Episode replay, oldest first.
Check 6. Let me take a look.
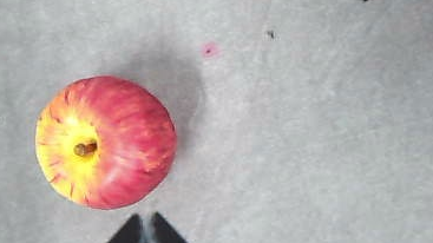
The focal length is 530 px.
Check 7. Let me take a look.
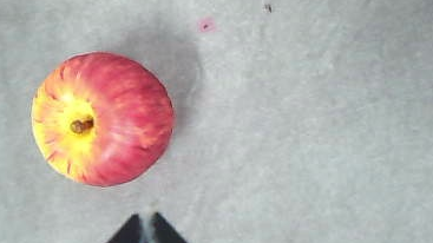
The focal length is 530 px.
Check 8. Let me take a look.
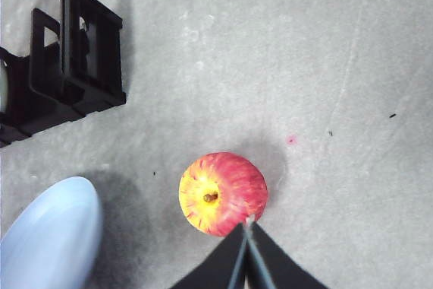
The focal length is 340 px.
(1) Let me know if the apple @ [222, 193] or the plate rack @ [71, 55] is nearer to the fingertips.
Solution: apple
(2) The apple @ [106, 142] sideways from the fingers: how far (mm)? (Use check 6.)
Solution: left: 21
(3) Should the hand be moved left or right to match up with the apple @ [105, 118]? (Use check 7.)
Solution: left
